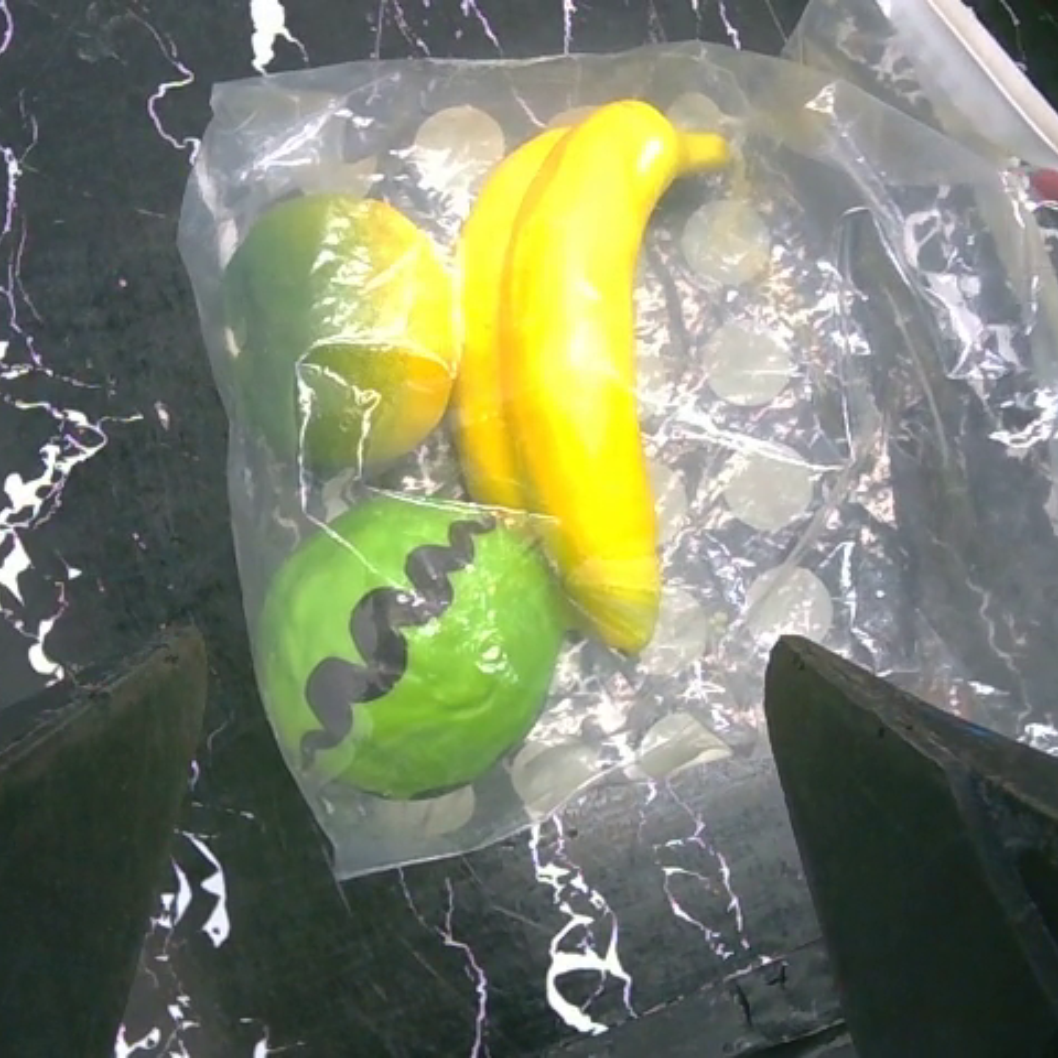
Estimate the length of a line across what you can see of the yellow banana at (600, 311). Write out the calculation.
Real span: about 13.3 cm
Opposite edges: (560, 574), (634, 99)
Span in pixels = sqrt((634 - 560)^2 + (574 - 99)^2) = 481 px
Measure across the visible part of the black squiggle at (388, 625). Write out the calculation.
Real span: about 6.9 cm
Opposite edges: (302, 754), (460, 520)
Span in pixels = sqrt((460 - 302)^2 + (754 - 520)^2) = 282 px
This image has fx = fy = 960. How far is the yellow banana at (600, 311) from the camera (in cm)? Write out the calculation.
Depth = focal length * real span / span in pixels = 960 * 13.3 / 481 = 26.5 cm
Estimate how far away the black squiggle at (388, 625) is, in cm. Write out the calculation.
Depth = focal length * real span / span in pixels = 960 * 6.9 / 282 = 23.5 cm
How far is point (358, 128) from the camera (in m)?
0.304
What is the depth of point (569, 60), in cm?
31.8
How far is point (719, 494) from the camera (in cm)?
31.3
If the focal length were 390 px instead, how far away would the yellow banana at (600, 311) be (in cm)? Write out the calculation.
Depth = focal length * real span / span in pixels = 390 * 13.3 / 481 = 10.8 cm
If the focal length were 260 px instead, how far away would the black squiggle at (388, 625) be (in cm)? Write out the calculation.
Depth = focal length * real span / span in pixels = 260 * 6.9 / 282 = 6.4 cm
